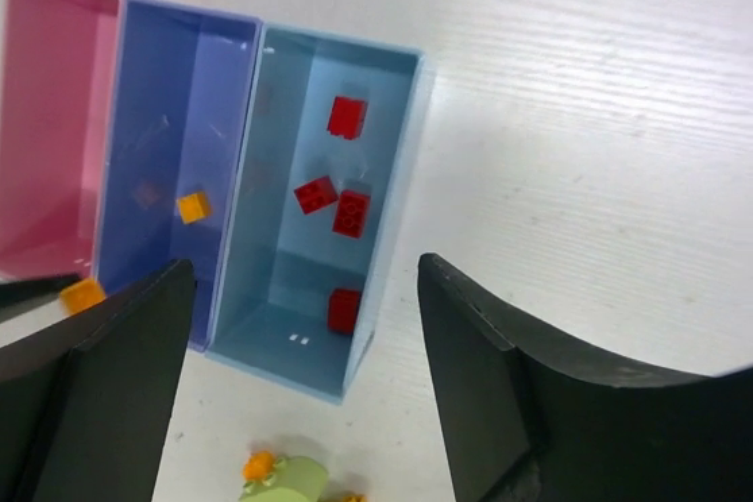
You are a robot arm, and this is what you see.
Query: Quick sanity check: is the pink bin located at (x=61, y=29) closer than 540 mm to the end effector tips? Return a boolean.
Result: True
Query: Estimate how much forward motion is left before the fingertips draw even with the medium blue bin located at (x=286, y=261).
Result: 100 mm
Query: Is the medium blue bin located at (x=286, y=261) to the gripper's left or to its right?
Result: Left
